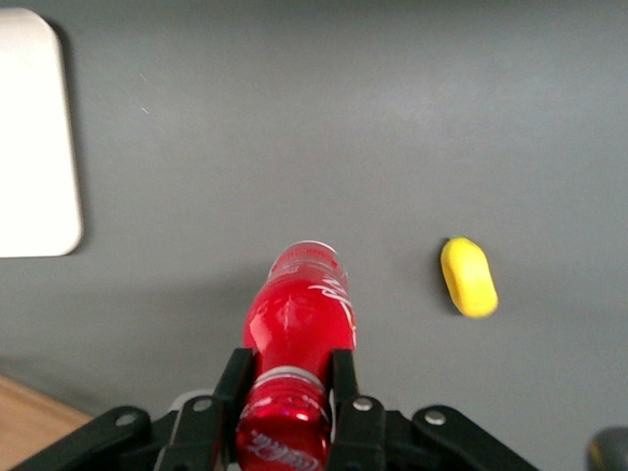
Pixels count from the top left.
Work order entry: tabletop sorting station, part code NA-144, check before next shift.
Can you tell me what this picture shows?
A black gripper holds a red bottle over a grey surface, with a small yellow object to the right and a white rounded-corner item at the upper left.

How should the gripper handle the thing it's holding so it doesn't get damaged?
Hold it gently but firmly around the middle so it isn't crushed and doesn't slip.

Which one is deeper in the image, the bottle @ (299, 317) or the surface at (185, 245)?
the surface at (185, 245)

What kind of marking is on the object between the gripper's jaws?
White script lettering

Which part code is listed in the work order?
NA-144

